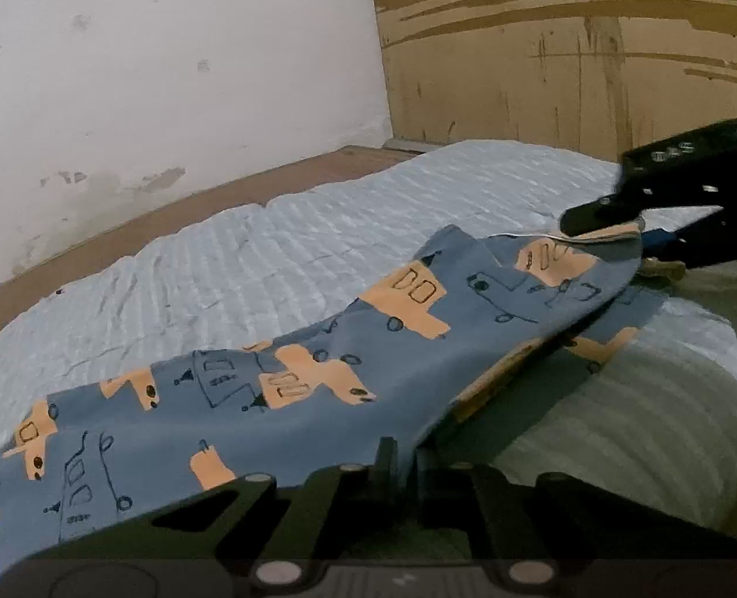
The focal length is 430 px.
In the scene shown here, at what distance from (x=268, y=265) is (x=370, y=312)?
18.2 centimetres

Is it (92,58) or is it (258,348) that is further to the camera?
(92,58)

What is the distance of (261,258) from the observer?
1.388 feet

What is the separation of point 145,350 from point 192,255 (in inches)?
7.39

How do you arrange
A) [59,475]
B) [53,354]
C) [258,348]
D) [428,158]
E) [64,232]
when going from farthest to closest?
[64,232] → [428,158] → [53,354] → [258,348] → [59,475]

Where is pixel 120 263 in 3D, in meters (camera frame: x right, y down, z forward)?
(-0.367, -0.061, 0.560)

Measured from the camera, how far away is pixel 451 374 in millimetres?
193

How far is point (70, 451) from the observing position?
0.642 feet

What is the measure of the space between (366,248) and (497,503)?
337mm

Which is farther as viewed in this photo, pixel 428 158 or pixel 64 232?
pixel 64 232

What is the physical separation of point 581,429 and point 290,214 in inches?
17.36

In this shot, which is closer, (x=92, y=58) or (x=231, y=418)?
(x=231, y=418)

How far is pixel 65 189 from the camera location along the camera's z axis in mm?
1111

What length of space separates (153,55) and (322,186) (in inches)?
38.96

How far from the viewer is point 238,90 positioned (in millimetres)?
1254

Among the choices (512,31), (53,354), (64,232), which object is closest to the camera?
(53,354)

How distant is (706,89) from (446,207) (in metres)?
0.519

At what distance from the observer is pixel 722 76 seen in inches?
17.15

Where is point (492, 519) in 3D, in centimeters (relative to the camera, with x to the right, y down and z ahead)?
(2.3, 4.2, 7.2)

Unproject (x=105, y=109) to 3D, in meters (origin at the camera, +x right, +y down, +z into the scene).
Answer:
(-0.839, -0.618, 1.082)

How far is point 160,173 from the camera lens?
1.245 metres

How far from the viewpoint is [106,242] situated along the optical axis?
1.020 m

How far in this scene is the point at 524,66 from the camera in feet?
2.746
